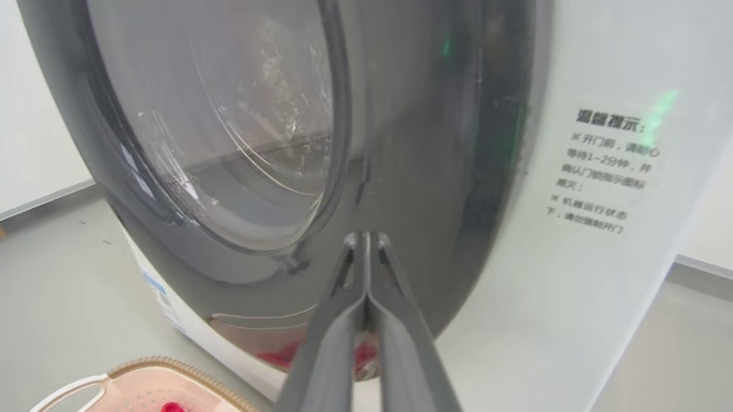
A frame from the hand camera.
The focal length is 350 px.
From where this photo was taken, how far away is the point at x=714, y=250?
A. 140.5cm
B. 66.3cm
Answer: B
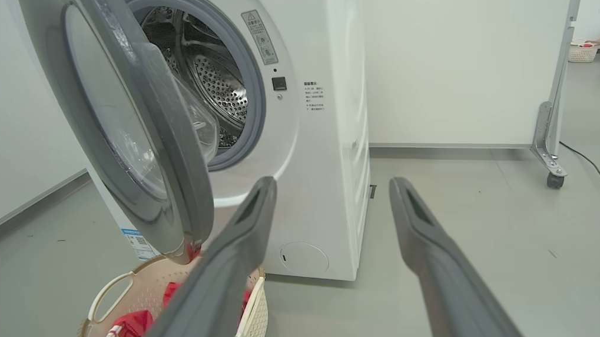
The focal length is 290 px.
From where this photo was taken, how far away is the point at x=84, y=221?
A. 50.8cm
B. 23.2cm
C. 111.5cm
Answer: C
